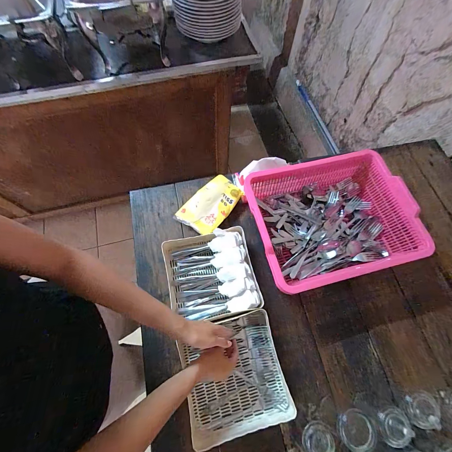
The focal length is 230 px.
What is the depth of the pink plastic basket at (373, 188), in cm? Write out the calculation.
Edges: (261, 241), (414, 198)
Real span ≈ 42.8 cm
Span in pixels = sqrt((414 - 261)^2 + (241 - 198)^2) = 159 px
Distance = focal length * real span / span in pixels = 230 * 42.8 / 159 = 61.9 cm
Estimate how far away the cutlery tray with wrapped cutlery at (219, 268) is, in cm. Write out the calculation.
Edges: (168, 287), (251, 265)
Real span ≈ 22.0 cm
Span in pixels = sqrt((251 - 168)^2 + (287 - 265)^2) = 86 px
Distance = focal length * real span / span in pixels = 230 * 22.0 / 86 = 58.8 cm
